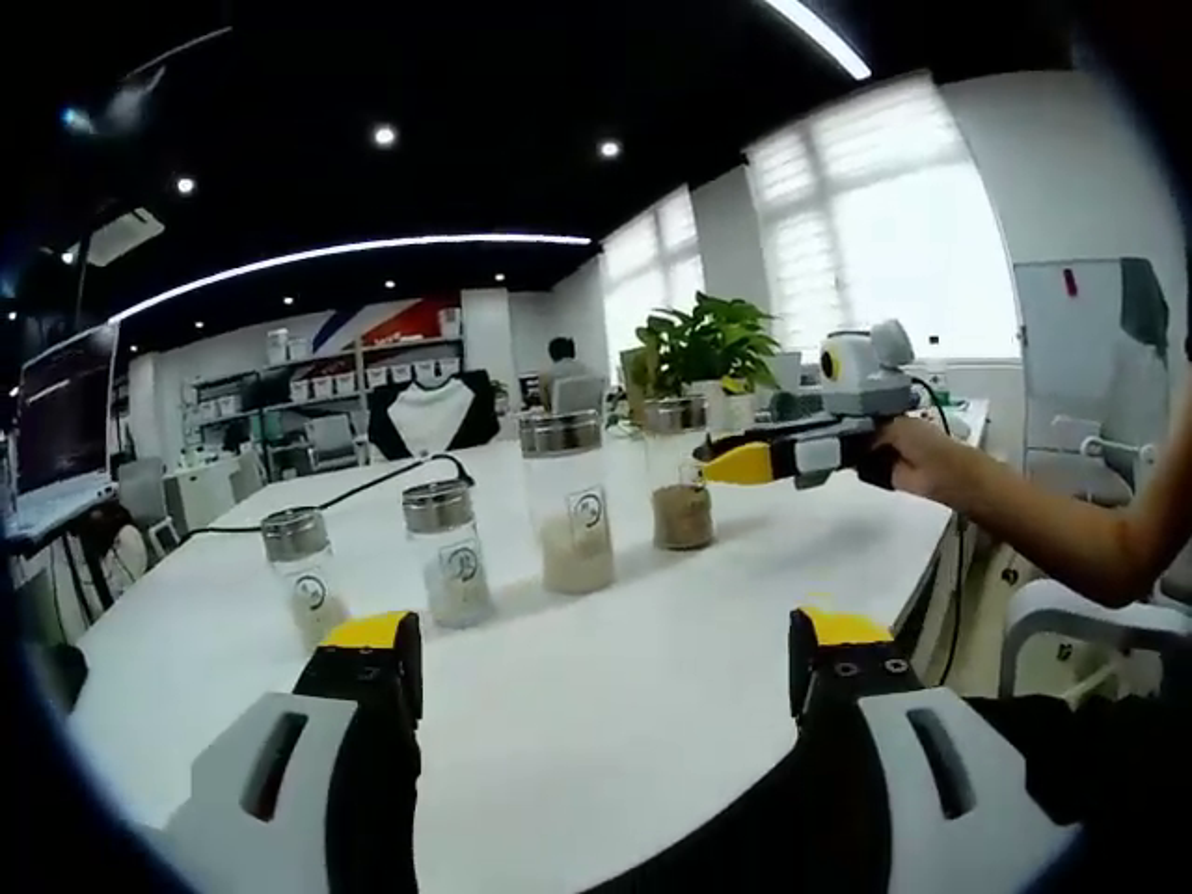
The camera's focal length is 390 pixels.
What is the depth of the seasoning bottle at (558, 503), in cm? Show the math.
Real span ≈ 5.0 cm
Opposite edges: (532, 506), (606, 499)
Span in the image = √((606 − 532)² + (506 − 499)²) = 74 px
Depth = focal length × real span ÷ span in the image = 390 × 5.0 ÷ 74 = 26.4 cm
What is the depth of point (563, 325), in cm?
539.0
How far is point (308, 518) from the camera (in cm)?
17.9
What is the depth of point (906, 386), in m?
0.234
